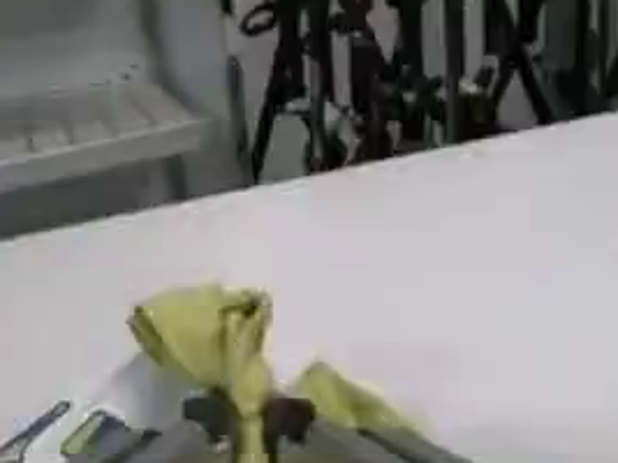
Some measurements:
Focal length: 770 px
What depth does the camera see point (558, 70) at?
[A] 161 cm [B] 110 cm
A
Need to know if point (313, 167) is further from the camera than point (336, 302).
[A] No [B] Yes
B
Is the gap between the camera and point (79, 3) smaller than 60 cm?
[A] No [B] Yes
A
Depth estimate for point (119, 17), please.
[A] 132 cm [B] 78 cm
A
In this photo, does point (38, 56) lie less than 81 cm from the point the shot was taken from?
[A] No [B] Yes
A
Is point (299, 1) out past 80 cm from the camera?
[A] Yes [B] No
A
